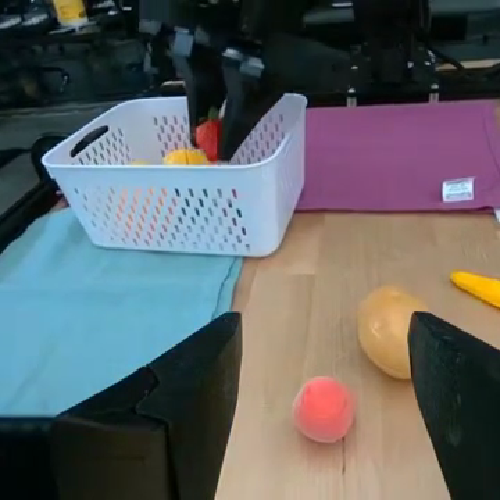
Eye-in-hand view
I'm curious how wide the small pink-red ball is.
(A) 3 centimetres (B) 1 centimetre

A

